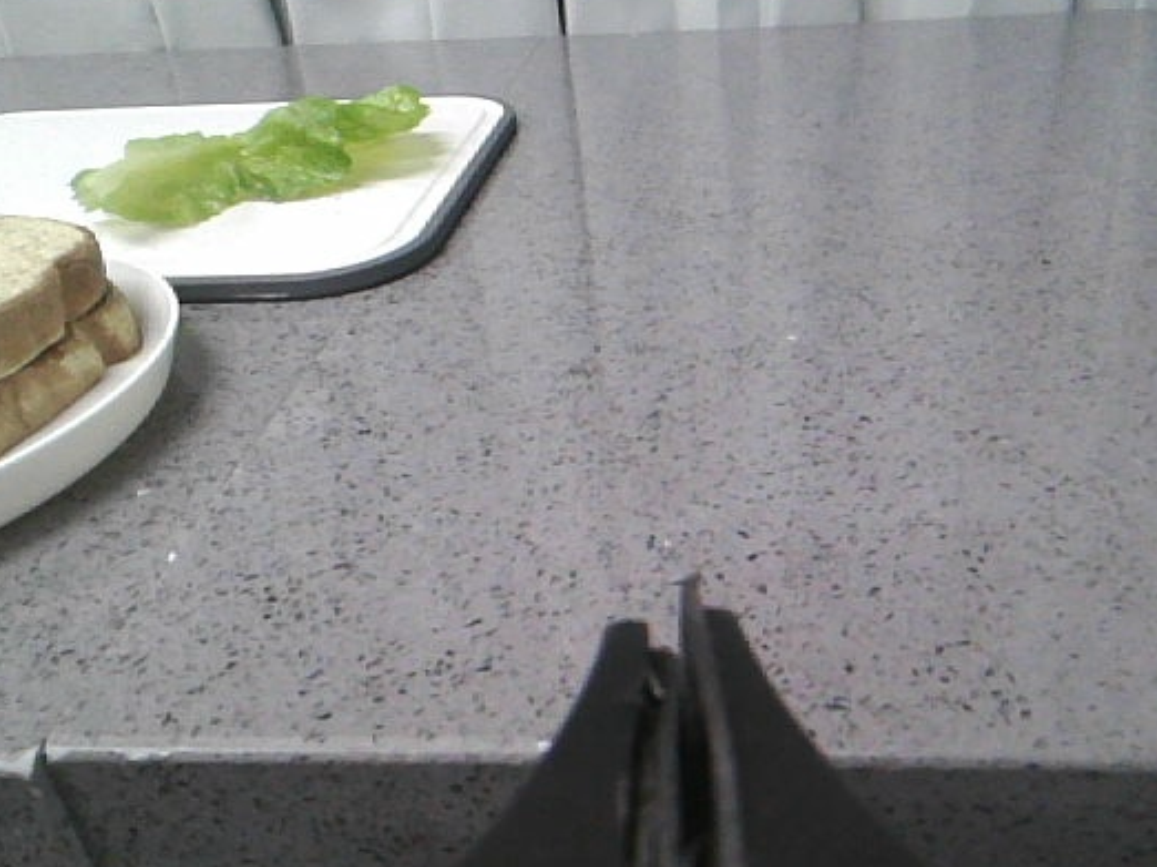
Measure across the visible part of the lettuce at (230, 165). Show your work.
True size ≈ 14.3 cm
Endpoints: (82, 203), (422, 118)
Size in pixels = √((422 − 82)² + (203 − 118)²) = 350 px
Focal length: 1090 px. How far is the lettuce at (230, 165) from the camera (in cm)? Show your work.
Distance = focal length × true size ÷ size in pixels = 1090 × 14.3 ÷ 350 = 44.5 cm
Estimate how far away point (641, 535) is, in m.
0.254
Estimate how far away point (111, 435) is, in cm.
28.5
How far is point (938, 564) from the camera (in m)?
0.239
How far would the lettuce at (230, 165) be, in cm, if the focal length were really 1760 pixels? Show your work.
Distance = focal length × true size ÷ size in pixels = 1760 × 14.3 ÷ 350 = 71.9 cm
